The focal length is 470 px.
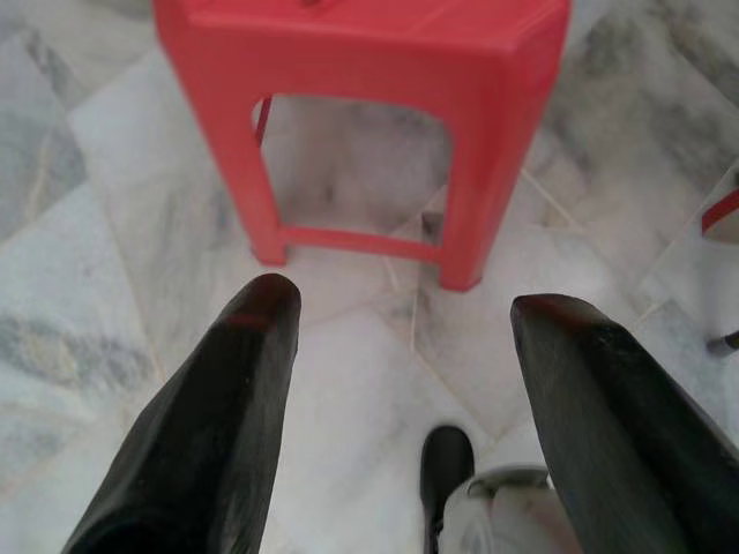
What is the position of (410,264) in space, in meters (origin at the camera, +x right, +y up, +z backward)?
(0.054, 0.020, -0.694)

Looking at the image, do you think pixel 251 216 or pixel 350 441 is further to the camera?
pixel 350 441

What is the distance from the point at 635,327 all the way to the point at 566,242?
15.4 centimetres

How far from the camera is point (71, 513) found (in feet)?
2.084

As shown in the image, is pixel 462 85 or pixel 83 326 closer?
pixel 462 85

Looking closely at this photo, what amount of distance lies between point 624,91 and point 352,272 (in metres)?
0.545

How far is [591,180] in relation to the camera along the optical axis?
0.725 meters

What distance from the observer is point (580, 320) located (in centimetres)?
7.9

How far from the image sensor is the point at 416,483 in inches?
24.61

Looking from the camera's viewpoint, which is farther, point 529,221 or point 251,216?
point 529,221

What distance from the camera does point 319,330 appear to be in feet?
2.216

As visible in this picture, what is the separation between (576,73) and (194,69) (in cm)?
68.9

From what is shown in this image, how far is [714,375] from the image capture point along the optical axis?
0.651 m

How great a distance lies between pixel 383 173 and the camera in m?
0.734

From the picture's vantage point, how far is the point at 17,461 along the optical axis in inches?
25.65

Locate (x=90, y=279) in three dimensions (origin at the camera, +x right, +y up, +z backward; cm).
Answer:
(-43.0, -0.2, -70.8)

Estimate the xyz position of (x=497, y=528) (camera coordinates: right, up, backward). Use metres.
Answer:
(0.074, -0.149, -0.279)

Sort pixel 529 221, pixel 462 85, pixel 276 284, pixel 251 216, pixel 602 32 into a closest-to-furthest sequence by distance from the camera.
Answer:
1. pixel 276 284
2. pixel 462 85
3. pixel 251 216
4. pixel 529 221
5. pixel 602 32

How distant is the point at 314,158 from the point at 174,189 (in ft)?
0.741

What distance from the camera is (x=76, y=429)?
2.160 ft

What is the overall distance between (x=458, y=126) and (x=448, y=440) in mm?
436

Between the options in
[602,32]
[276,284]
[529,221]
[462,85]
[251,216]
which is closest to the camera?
[276,284]

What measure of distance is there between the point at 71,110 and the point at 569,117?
2.741ft
